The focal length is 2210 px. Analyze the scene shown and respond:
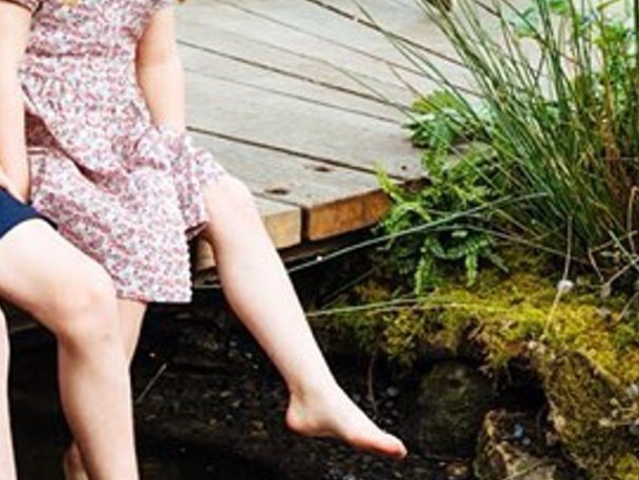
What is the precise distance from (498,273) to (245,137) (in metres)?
0.66

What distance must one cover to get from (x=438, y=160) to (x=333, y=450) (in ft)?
1.95

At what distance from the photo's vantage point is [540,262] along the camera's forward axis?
4147mm

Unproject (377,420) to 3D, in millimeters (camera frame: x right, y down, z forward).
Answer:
(108, 343, 4263)

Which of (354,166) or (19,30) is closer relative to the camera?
(19,30)

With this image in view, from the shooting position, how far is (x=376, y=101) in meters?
4.88

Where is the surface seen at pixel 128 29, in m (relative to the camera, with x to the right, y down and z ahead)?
(-0.33, -0.36, 3.82)

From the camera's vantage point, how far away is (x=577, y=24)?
4041mm

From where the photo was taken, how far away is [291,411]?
375cm

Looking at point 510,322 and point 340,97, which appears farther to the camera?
point 340,97

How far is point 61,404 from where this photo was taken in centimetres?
410

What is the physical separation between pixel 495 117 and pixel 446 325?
39 centimetres

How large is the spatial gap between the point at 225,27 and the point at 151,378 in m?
1.31

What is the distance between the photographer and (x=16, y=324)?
380cm

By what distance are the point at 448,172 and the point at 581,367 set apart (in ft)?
1.81

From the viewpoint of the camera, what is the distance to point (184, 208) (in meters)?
3.77

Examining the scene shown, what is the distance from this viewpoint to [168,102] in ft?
12.8

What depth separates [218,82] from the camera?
4.94 metres

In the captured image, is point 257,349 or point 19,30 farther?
point 257,349

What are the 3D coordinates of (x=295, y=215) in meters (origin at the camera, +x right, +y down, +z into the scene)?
(-0.04, -0.04, 4.05)

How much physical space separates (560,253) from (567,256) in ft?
0.04
